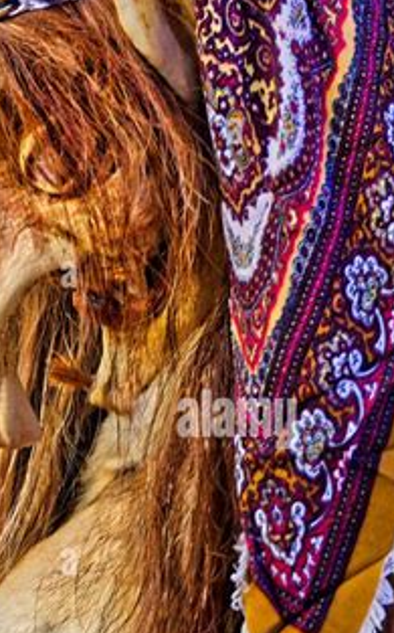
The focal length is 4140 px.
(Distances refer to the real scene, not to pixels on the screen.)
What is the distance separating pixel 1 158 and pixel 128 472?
0.36 meters

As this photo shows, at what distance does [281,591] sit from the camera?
116 inches

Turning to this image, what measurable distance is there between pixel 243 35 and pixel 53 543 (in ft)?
2.24

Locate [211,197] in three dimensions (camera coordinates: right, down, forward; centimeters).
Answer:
(1, -9, 309)

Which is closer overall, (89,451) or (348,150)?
(348,150)

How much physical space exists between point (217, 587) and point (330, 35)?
1.67 ft

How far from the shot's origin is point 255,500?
2.97 metres

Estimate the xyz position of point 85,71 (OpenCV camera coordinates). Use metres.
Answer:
(-0.08, -0.18, 3.02)

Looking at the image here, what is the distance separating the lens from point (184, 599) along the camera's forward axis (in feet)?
10.6

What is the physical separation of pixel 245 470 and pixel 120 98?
287 mm

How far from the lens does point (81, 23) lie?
119 inches

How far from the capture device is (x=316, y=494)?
2960 millimetres

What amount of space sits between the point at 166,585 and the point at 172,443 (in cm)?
11

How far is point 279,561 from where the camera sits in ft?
9.67

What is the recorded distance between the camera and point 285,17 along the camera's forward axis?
2.92 meters

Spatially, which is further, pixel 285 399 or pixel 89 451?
pixel 89 451

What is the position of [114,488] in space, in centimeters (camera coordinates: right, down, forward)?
(-7, 14, 341)

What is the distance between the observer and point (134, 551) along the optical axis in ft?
10.8

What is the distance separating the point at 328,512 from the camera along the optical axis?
2961 millimetres

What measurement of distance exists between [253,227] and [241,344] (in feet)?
0.31
